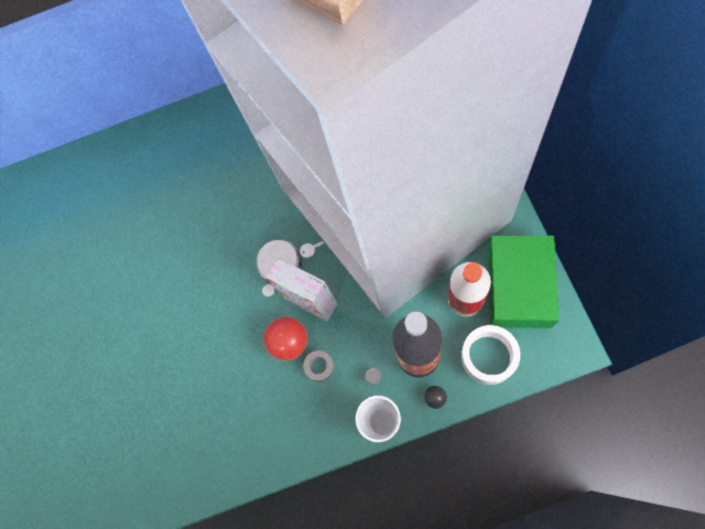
1. what is distance of the box located at (522, 282) to the camera
(A) 107.3cm
(B) 192.8cm
(C) 59.7cm
(D) 346.5cm
(A) 107.3cm
2. In terms of distance from the camera, does the bottle located at (418, 344) exceed the cup located at (378, 419)?
(A) No
(B) Yes
(A) No
3. Which is closest to the camera between pixel (369, 251) and pixel (223, 175)?
(A) pixel (369, 251)
(B) pixel (223, 175)
(A) pixel (369, 251)
4. What's the straight distance from the box located at (522, 282) over to the cup located at (378, 419)?
(A) 90.1cm
(B) 34.9cm
(C) 21.8cm
(D) 56.1cm
(B) 34.9cm
5. Of pixel (237, 72) and pixel (466, 98), which sits deeper in the scene?
(A) pixel (237, 72)
(B) pixel (466, 98)
(A) pixel (237, 72)
6. Estimate depth: pixel (511, 305).
(A) 23.4cm
(B) 64.2cm
(C) 38.7cm
(D) 106.4cm
(D) 106.4cm
7. In this image, is pixel (357, 215) over 200cm away from the camera?
(A) No
(B) Yes
(A) No
8. What depth does the camera see pixel (514, 108) at?
(A) 17.4cm
(B) 35.2cm
(C) 8.6cm
(D) 71.2cm
(D) 71.2cm
